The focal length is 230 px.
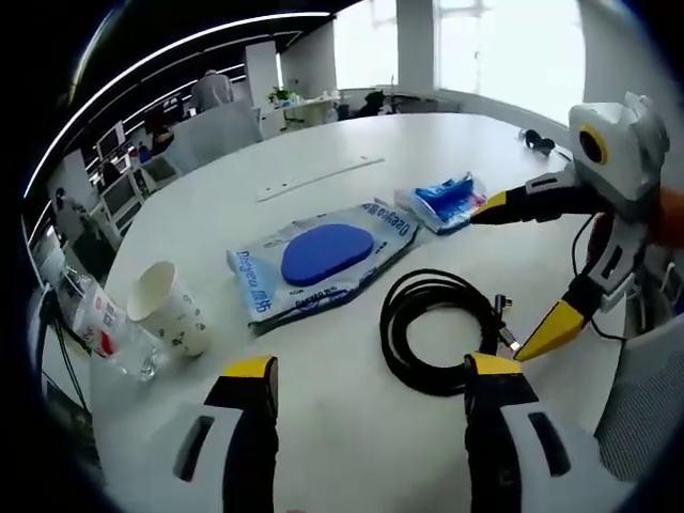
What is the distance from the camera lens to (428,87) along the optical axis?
206.2cm

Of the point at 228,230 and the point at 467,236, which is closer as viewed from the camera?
the point at 467,236

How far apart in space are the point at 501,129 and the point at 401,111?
1787 mm

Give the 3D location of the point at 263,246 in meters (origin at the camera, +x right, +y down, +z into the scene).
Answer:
(-0.119, -0.020, 0.253)

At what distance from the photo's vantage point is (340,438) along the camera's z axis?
128mm

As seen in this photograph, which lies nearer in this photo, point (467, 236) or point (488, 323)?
point (488, 323)

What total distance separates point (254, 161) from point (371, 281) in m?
0.567

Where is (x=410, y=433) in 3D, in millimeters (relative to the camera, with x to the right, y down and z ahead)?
(35, 123, 127)

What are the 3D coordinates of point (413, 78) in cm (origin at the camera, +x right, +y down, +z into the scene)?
(64.3, -236.5, 213.6)

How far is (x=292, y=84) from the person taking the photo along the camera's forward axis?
4.178m

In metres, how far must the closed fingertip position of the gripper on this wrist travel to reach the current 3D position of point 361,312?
0.082

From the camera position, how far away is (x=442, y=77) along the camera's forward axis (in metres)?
1.891

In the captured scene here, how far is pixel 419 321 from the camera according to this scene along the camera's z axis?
19.6 centimetres

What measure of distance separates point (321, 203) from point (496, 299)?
0.284 metres

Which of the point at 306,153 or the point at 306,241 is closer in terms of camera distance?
the point at 306,241

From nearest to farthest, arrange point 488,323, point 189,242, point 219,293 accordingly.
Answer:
point 488,323 < point 219,293 < point 189,242

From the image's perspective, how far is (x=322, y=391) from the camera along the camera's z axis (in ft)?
0.508

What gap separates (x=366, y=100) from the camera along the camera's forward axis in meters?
2.097

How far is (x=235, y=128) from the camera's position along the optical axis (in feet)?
2.849

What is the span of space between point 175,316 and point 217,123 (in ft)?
3.760

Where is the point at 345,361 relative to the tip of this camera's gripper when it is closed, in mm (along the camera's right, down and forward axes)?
(-11, 30, 49)

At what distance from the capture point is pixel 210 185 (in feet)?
1.607

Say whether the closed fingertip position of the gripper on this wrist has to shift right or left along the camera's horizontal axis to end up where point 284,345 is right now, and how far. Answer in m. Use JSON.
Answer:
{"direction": "left", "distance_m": 0.067}

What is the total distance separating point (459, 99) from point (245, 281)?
2.758 metres

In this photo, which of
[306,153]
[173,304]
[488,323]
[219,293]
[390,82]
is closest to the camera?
[173,304]

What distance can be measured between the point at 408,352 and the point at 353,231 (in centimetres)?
15.8

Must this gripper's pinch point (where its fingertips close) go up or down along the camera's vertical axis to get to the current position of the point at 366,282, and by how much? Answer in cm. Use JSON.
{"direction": "up", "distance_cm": 3.1}
